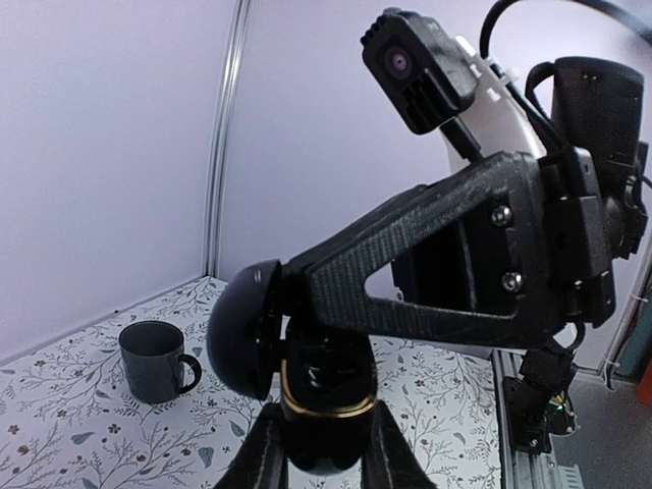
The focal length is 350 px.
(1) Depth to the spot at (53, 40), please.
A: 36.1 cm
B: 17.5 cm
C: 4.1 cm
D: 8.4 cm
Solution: A: 36.1 cm
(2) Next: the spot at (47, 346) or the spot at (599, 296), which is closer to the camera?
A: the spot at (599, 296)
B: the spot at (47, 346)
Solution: A: the spot at (599, 296)
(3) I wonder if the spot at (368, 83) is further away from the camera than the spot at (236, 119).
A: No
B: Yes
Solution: A: No
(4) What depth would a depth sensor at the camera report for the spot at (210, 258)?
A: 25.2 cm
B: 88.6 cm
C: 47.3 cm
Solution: B: 88.6 cm
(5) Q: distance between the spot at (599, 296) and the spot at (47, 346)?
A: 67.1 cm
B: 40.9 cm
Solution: A: 67.1 cm
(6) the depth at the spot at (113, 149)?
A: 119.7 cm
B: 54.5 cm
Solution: B: 54.5 cm
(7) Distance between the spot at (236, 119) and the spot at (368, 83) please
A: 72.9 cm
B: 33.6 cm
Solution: B: 33.6 cm
